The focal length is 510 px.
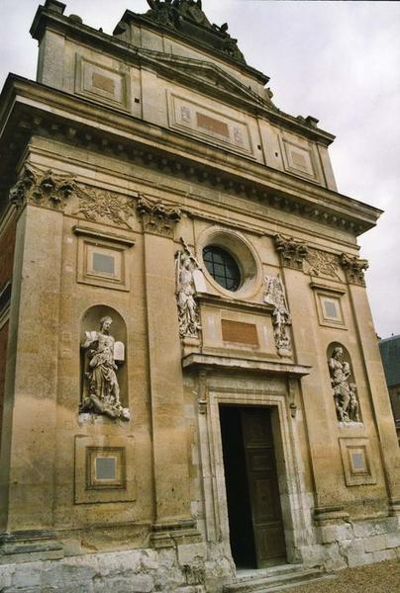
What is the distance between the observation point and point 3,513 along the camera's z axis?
7.79 m

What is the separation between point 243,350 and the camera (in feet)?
37.2

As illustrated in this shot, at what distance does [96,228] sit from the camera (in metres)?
10.4

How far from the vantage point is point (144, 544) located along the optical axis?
8.63m

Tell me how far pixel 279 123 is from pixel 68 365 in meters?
10.3

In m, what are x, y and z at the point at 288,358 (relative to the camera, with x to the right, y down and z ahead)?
(2.08, 1.45, 12.02)

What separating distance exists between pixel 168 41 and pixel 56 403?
10.6 meters

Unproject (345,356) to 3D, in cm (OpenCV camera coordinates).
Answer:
(382, 158, 1352)

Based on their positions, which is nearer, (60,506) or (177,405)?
(60,506)

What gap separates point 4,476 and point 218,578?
4.11m

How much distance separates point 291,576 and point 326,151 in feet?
40.3

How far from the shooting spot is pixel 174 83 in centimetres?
1341

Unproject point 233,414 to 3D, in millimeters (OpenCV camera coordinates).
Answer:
(770, 2746, 11898)

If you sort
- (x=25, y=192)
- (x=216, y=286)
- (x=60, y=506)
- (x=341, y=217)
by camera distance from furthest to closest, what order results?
(x=341, y=217) > (x=216, y=286) > (x=25, y=192) > (x=60, y=506)

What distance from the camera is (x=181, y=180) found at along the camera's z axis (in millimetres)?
12031

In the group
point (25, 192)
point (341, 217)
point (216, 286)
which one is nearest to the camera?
point (25, 192)

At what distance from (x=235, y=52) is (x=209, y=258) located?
7531 mm

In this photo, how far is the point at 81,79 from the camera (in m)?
11.8

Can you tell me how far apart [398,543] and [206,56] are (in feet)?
45.0

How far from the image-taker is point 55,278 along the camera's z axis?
370 inches

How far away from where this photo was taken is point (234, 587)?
28.6 feet

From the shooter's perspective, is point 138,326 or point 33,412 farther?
point 138,326

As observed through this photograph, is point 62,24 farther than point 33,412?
Yes
